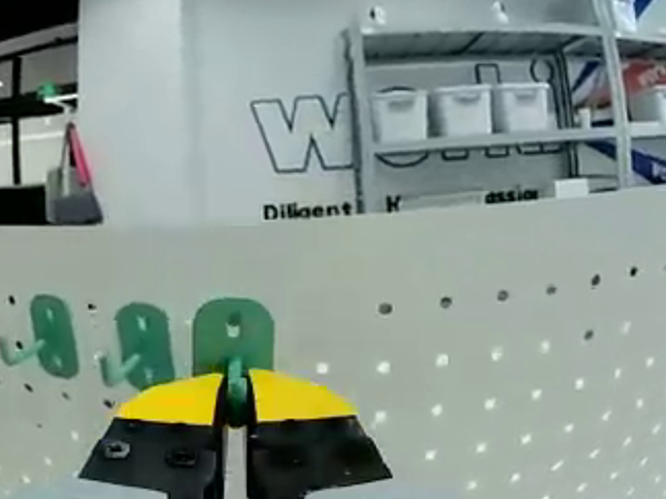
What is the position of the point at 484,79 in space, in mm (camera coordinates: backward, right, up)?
(-2502, 1005, 1017)

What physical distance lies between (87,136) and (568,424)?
2.668 m

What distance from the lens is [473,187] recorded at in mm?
2553

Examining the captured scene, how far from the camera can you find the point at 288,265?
0.173 meters

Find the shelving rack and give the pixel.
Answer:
(560, 126)

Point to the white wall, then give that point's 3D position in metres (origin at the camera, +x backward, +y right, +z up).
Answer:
(249, 74), at (-2.458, -0.487, 1.061)

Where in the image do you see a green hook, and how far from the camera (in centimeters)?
[233,337], 12.5 centimeters

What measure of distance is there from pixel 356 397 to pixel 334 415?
0.315 feet

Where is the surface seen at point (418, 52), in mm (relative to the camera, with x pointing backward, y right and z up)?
(-2270, 528, 1086)

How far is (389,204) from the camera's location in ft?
8.367

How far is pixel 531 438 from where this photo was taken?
0.626 feet

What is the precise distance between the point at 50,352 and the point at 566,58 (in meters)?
3.118

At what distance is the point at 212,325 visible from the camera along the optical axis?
0.126 metres

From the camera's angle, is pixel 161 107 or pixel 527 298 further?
pixel 161 107

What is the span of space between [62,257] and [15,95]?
12.887 ft

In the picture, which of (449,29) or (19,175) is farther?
(19,175)

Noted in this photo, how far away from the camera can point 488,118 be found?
1999 mm

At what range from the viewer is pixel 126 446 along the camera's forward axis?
6.8cm

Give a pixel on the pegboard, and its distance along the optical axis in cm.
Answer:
(560,362), 18.3 cm

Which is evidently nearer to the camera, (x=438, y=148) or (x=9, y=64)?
(x=438, y=148)

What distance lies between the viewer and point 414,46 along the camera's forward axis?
7.023 ft
